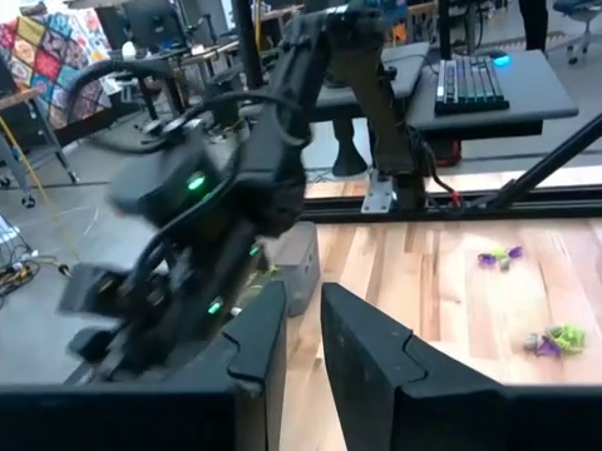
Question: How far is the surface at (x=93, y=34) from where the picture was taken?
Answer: 5.46 m

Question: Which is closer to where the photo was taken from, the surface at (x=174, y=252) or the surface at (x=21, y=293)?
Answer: The surface at (x=174, y=252)

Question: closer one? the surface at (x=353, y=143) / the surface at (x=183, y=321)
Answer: The surface at (x=183, y=321)

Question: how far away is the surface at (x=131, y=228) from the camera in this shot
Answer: 3.01 m

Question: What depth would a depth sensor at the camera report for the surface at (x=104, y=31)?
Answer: 5.45 m

